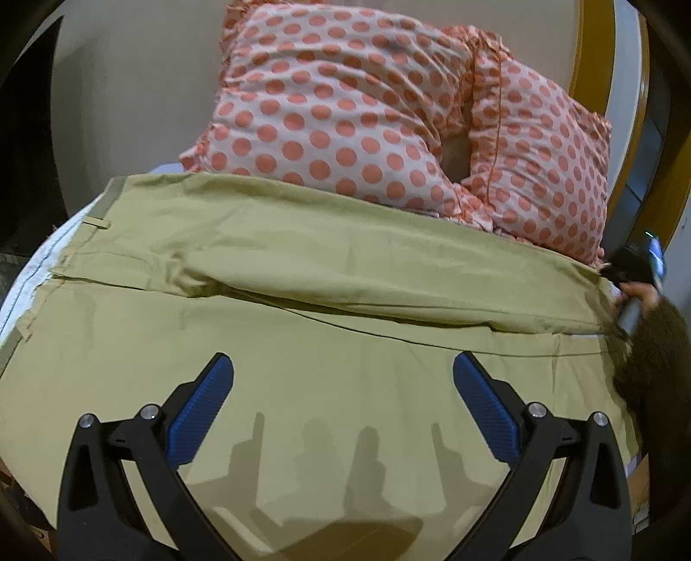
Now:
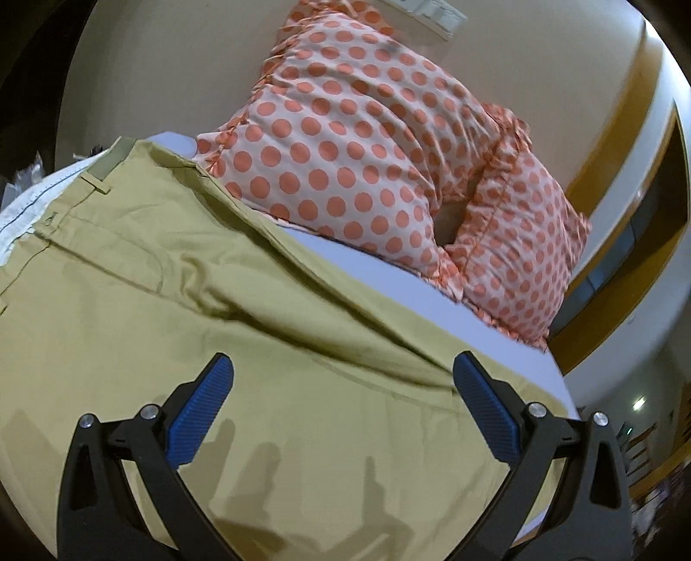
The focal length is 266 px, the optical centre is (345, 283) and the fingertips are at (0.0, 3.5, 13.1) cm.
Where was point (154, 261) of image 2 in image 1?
[144, 264]
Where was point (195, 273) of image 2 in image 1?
[179, 264]
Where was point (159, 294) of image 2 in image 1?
[148, 289]
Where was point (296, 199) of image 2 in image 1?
[277, 175]
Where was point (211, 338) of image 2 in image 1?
[189, 314]
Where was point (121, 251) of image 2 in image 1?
[117, 265]
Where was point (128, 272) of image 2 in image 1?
[122, 279]
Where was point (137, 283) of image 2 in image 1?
[130, 285]
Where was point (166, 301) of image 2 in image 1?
[154, 293]
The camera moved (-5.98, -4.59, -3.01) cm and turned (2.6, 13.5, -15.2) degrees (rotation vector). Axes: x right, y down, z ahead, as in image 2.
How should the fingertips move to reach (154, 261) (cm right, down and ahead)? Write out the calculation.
Match in image 1: (144, 264)
Lens distortion: too large to triangulate
Depth ≈ 18.1 cm
Right of the camera ≈ -16.1 cm
Down from the camera ≈ -1.9 cm
Offset = (right, down, depth) − fingertips = (-16.1, -1.9, 18.1) − (0.0, 3.5, 13.1) = (-16.1, -5.4, 5.0) cm
Between the fingers? no
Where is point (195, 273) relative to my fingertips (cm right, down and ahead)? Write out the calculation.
Match in image 1: (179, 264)
Lens distortion: too large to triangulate
Depth ≈ 20.0 cm
Right of the camera ≈ -12.7 cm
Down from the camera ≈ -0.8 cm
Offset = (right, down, depth) − fingertips = (-12.7, -0.8, 20.0) − (0.0, 3.5, 13.1) = (-12.7, -4.3, 6.9) cm
Between the fingers? no
